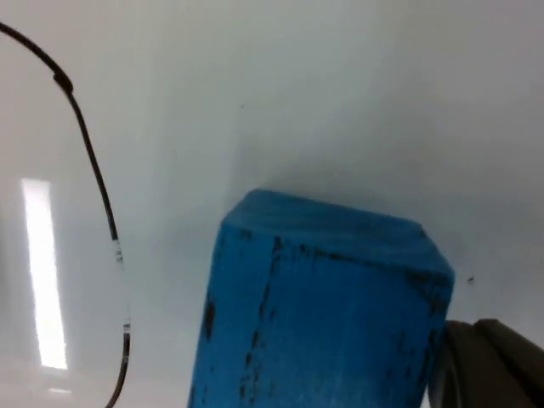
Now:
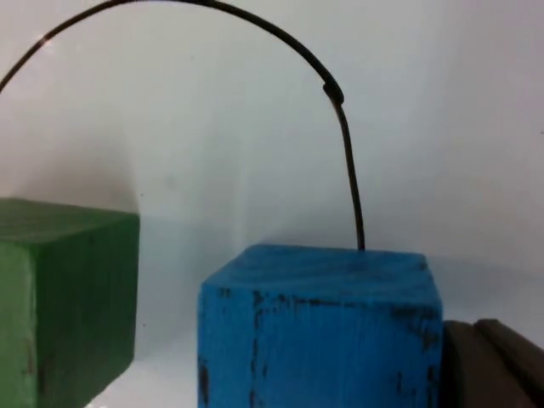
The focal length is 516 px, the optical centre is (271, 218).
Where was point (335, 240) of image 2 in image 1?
[90, 218]
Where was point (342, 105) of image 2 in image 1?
[72, 93]
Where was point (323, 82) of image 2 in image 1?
[53, 73]
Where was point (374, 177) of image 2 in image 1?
[113, 157]
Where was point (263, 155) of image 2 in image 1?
[13, 144]
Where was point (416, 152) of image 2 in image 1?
[144, 131]
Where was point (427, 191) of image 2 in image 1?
[159, 166]
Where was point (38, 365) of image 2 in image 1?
out of view
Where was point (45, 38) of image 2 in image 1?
out of view
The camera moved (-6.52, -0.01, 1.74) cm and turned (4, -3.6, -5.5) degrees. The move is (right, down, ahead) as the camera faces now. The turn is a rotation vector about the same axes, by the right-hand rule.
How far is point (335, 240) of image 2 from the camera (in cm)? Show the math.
Same point in image 1: (90, 218)
Lens distortion: small
Without the rotation = (90, 218) rotated by (-4, 3.6, 5.5) degrees = (125, 238)
Parallax in x = 125 − 335 = -210 px
Pixels from centre = 125 − 271 = -146 px
Depth = (focal length × move right − pixels from centre × move ahead) ÷ parallax = (516 × (-6.52) − (-146) × 1.74) ÷ (-210) = (-3364.32 − (-254.04)) ÷ (-210) = -3110.28 ÷ (-210) = 14.8 cm
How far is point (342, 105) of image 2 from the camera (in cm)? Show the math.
Same point in image 1: (72, 93)
Lens distortion: small
Without the rotation = (72, 93) rotated by (-4, 3.6, 5.5) degrees = (122, 117)
Parallax in x = 122 − 342 = -220 px
Pixels from centre = 122 − 271 = -149 px
Depth = (focal length × move right − pixels from centre × move ahead) ÷ parallax = (516 × (-6.52) − (-149) × 1.74) ÷ (-220) = (-3364.32 − (-259.26)) ÷ (-220) = -3105.06 ÷ (-220) = 14.1 cm
